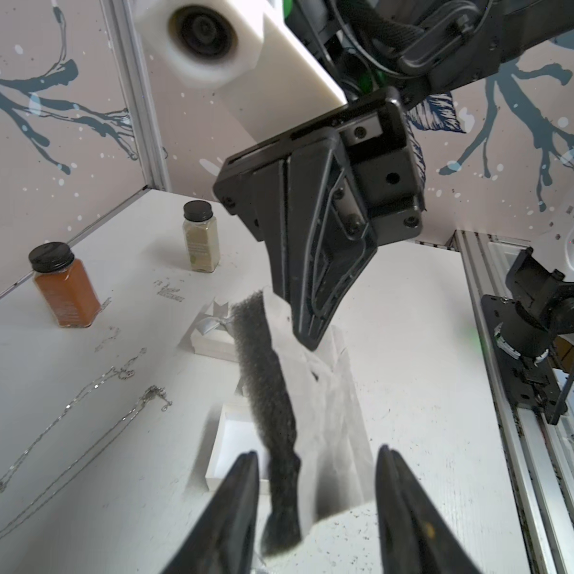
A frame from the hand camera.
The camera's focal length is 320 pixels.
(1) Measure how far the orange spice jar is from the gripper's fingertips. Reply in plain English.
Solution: Distance from the fingertips to the orange spice jar: 17.0 in.
